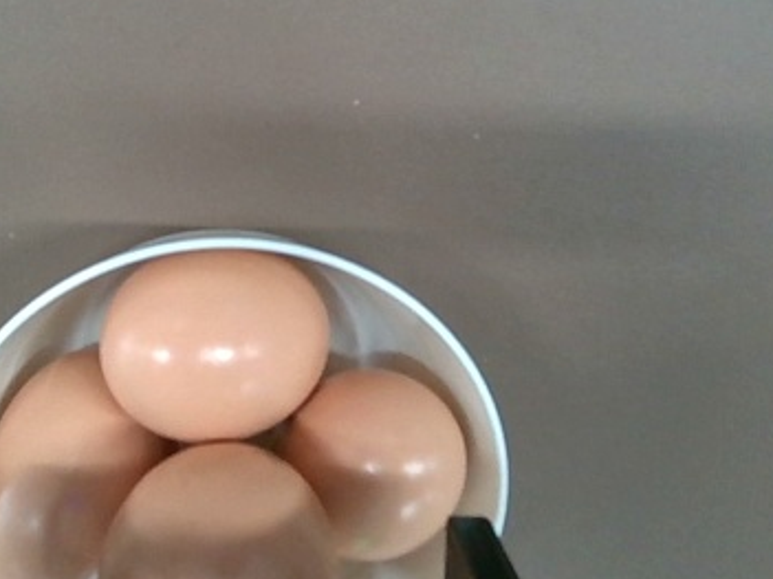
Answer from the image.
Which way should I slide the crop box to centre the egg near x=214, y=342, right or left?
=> left
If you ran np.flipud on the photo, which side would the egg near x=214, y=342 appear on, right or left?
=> left
